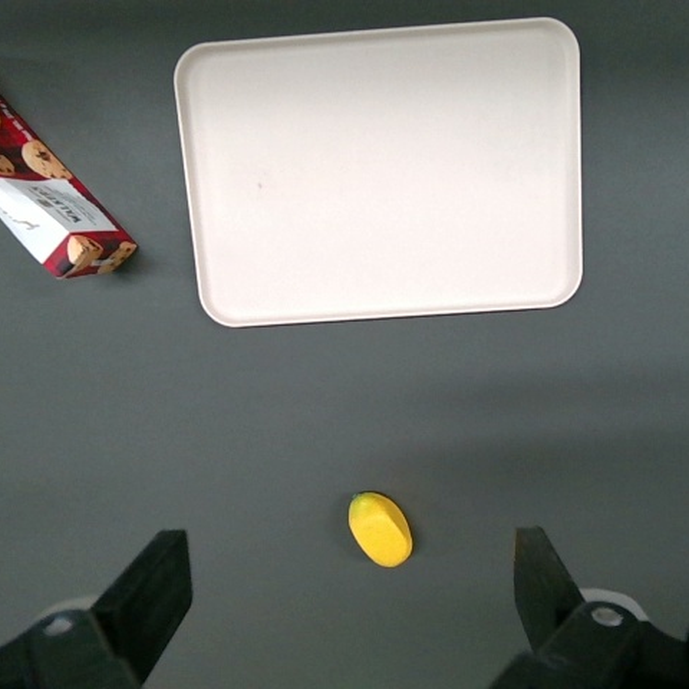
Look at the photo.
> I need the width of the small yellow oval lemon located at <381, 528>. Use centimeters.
Around 5.6 cm.
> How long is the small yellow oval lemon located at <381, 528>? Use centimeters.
Around 8.1 cm.
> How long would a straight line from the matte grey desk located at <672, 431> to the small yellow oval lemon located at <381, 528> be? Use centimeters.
Around 32.0 cm.
